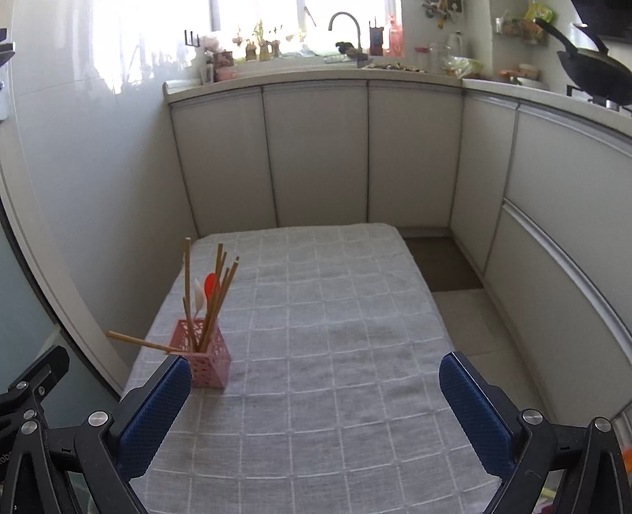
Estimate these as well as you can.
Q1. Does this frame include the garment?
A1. No.

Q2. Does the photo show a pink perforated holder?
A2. Yes.

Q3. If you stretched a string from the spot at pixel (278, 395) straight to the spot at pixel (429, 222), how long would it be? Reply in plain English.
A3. ~1082 millimetres

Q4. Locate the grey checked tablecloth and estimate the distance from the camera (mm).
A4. (336, 336), 515 millimetres

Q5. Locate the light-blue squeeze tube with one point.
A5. I can't see the light-blue squeeze tube here.

